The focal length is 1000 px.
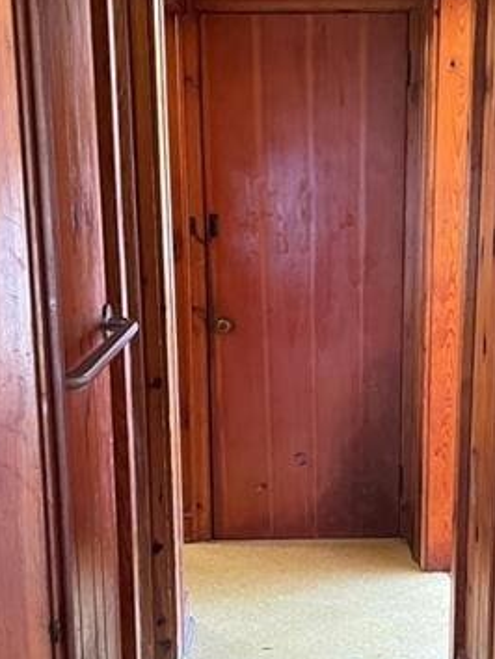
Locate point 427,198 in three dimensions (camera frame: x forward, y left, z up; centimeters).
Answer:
(359, -64, 47)

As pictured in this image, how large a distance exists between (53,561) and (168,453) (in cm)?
177

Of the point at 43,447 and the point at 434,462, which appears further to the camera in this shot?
the point at 434,462

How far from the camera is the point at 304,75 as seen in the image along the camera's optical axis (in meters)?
3.81

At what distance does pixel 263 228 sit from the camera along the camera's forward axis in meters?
3.89

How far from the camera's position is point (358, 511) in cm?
404

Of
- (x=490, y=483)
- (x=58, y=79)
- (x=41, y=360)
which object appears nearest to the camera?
(x=41, y=360)

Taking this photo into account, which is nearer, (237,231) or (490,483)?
(490,483)

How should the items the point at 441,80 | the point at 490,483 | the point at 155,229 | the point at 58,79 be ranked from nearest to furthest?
the point at 58,79 → the point at 490,483 → the point at 155,229 → the point at 441,80

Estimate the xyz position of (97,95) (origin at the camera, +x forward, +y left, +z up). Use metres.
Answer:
(2.09, 0.30, 0.47)

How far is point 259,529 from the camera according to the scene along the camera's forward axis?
13.4 ft

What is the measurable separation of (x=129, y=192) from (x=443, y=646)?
1.75m

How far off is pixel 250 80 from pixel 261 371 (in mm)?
1105

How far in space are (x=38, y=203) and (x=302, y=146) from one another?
271 centimetres

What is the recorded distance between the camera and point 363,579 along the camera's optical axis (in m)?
3.68

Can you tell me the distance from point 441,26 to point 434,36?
0.04 metres

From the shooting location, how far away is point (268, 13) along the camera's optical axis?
12.4ft

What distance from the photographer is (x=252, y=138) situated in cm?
384

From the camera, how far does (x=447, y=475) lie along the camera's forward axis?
3677 mm

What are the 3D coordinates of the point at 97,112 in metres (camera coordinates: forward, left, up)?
(2.07, 0.30, 0.43)

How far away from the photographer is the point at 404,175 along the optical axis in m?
3.85

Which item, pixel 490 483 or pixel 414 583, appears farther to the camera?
pixel 414 583

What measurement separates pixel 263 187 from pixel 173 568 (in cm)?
156
